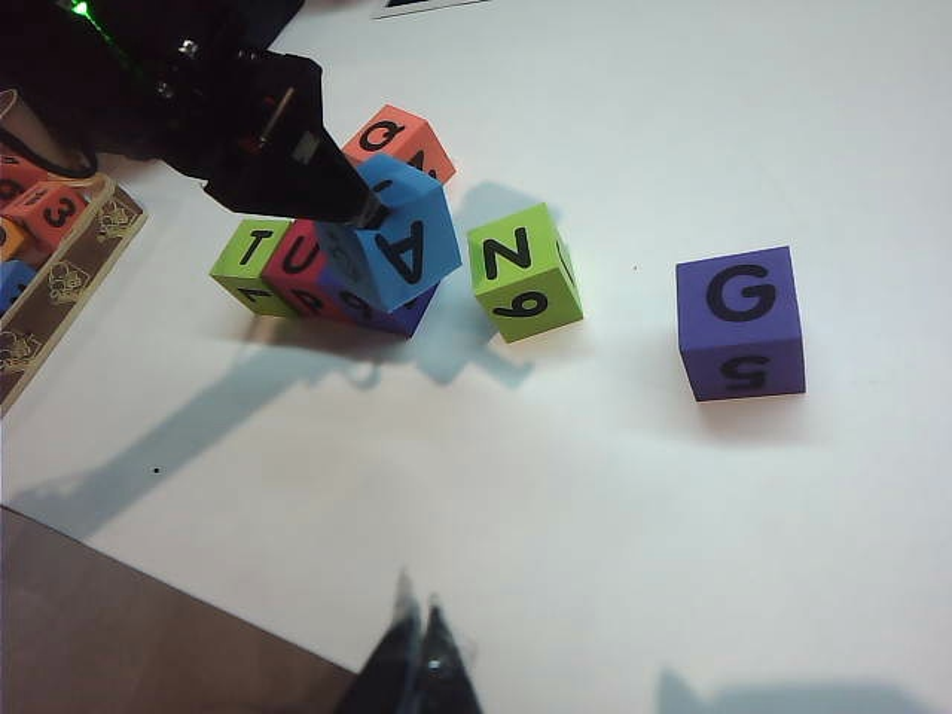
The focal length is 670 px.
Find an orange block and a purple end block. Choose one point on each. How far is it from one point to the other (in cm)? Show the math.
Orange block: pixel (51, 207), depth ≈ 65.5 cm
Purple end block: pixel (738, 316), depth ≈ 30.2 cm
Difference across the image ≈ 54.5 cm
Depth difference = 65.5 - 30.2 = 35.3 cm
Distance = √(difference across the image² + depth difference²) = √(54.5² + 35.3²) = 64.9 cm
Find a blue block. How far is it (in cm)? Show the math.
Location: (388, 264)
Edges: (337, 273), (442, 190)
Size in the image = √((442 - 337)² + (273 - 190)²) = 134 px
Real size ≈ 7.0 cm
Distance from the camera = focal length × real size / size in the image = 670 × 7.0 / 134 = 35.0 cm
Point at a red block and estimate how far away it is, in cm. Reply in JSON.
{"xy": [18, 174], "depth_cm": 68.6}
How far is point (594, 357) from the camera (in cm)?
38.1
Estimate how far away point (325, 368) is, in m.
0.46
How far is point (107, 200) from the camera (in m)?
0.63
